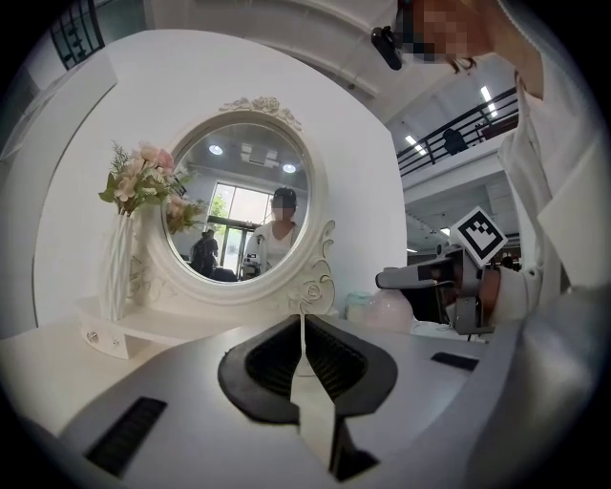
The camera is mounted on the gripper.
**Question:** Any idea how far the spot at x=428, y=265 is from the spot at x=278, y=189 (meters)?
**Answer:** Just about 0.446 meters.

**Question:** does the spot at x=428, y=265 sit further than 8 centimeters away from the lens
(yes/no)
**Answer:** Yes

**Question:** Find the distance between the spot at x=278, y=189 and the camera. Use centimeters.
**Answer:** Around 45.7 centimeters.

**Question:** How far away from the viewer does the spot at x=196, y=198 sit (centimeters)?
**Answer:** It's roughly 38.5 centimeters from the lens.

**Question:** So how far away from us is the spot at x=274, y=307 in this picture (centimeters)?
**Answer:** Around 36.7 centimeters.

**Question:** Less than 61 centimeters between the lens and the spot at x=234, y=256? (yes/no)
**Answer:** Yes

